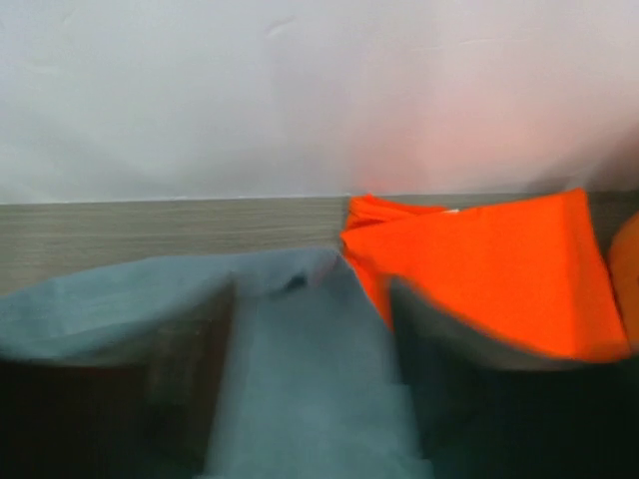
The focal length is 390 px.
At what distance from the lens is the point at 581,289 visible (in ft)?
1.107

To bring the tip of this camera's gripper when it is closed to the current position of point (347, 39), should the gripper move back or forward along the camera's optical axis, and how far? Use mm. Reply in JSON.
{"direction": "forward", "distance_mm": 91}

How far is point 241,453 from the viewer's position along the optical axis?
1.070ft

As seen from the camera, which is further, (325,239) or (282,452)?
(325,239)

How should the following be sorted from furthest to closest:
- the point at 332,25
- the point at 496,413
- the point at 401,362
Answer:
1. the point at 332,25
2. the point at 401,362
3. the point at 496,413

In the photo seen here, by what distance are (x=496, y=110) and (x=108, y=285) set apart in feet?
1.302

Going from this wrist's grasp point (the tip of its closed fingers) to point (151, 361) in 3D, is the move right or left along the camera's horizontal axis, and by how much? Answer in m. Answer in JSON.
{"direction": "left", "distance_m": 0.026}

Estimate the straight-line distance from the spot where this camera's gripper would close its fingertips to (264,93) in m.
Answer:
0.187

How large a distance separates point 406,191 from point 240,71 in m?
0.213

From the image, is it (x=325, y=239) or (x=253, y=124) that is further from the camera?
(x=325, y=239)

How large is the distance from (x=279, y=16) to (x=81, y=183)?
30.1 cm

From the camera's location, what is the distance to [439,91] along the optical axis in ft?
0.911

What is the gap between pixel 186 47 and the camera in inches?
9.76

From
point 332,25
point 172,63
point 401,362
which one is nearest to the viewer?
point 401,362

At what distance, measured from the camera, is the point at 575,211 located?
0.354 m

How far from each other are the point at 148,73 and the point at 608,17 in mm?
288

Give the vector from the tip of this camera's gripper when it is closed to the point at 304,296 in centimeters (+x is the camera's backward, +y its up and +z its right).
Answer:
(-23.2, -3.8, -1.4)

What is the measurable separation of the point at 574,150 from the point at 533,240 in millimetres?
85

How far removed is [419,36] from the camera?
0.777 feet

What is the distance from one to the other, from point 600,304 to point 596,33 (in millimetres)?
220

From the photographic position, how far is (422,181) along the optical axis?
1.276 ft

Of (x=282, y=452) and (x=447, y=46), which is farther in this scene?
(x=282, y=452)

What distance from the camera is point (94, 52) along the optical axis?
253mm

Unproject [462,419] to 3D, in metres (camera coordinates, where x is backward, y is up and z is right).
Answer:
(-0.064, -0.030, 0.023)

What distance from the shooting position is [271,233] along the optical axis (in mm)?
417

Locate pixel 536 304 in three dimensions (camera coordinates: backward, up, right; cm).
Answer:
(-34.0, -5.8, 18.9)

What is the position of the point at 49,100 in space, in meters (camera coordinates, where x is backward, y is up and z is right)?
(-0.295, 0.106, -0.207)
